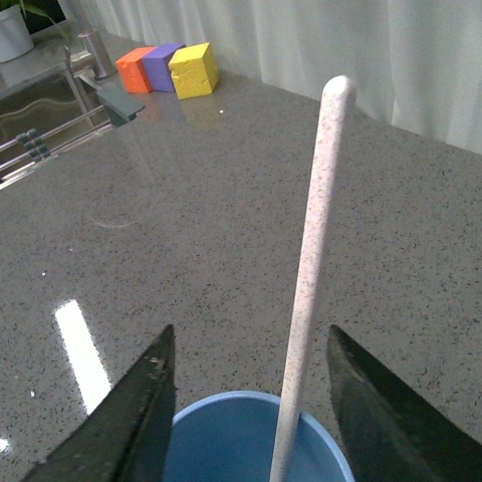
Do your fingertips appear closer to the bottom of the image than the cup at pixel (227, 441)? no
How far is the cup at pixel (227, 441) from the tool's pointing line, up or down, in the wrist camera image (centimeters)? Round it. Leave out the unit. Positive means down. +9
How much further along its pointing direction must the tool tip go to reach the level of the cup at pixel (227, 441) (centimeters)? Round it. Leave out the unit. 3
